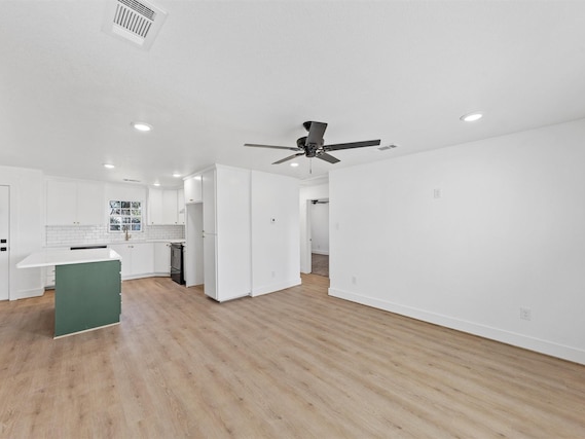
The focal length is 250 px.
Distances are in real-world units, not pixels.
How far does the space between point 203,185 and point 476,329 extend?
4945mm

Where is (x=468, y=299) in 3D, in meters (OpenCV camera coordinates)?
(2.34, 1.07, 3.26)

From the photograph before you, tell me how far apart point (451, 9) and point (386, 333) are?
3285mm

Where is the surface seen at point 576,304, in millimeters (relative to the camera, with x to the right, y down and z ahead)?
(2977, 895, 2564)

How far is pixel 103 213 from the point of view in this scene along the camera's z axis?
19.9 ft

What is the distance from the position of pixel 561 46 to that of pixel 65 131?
14.3ft

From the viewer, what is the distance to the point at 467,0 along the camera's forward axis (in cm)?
118

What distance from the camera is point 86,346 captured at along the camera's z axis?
295 centimetres

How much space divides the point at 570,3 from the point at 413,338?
3200 millimetres

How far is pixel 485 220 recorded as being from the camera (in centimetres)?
314

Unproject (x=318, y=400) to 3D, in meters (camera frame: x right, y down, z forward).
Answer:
(0.21, 1.49, 2.03)

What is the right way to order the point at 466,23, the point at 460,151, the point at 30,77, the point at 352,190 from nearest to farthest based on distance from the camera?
the point at 466,23 → the point at 30,77 → the point at 460,151 → the point at 352,190

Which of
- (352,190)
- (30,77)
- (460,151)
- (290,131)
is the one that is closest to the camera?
(30,77)

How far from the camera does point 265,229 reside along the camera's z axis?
516cm

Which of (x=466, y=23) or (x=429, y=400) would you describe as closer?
(x=466, y=23)

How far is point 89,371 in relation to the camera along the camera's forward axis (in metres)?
2.45

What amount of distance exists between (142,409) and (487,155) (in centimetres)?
446

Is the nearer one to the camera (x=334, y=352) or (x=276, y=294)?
(x=334, y=352)

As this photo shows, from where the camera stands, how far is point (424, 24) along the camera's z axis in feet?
4.29

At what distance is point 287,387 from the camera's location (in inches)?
86.9

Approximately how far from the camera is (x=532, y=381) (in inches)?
88.4

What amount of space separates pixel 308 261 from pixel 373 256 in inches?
118

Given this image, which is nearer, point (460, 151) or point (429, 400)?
point (429, 400)
